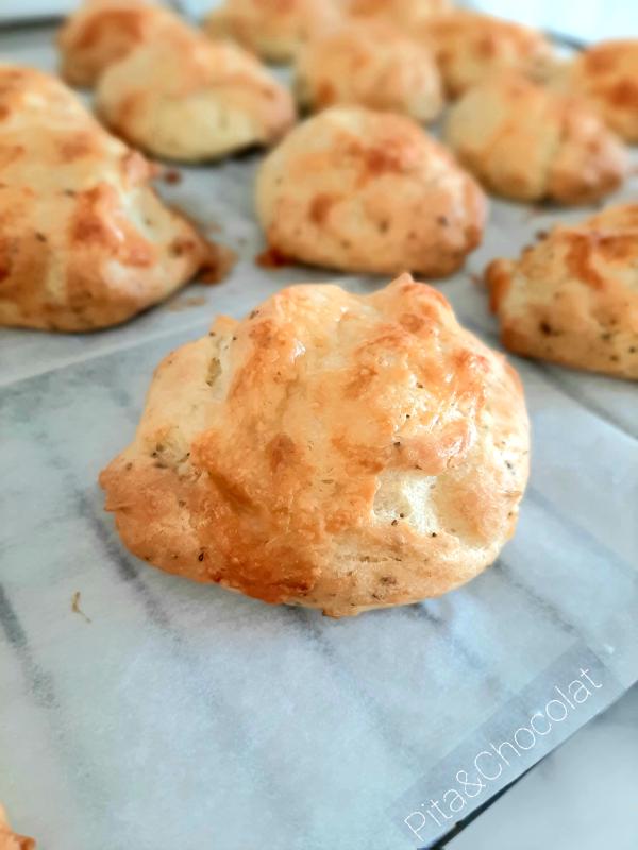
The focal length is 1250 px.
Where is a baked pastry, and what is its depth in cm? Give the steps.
Location: (326, 453)
Endpoints: (103, 485), (524, 424)
Apparent span = √((524 - 103)² + (485 - 424)²) = 425 px
Real span ≈ 6.8 cm
Depth = focal length × real span / apparent span = 1250 × 6.8 / 425 = 20.0 cm
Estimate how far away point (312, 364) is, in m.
0.204
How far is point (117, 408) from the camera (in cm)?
23.7
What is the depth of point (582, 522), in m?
0.223
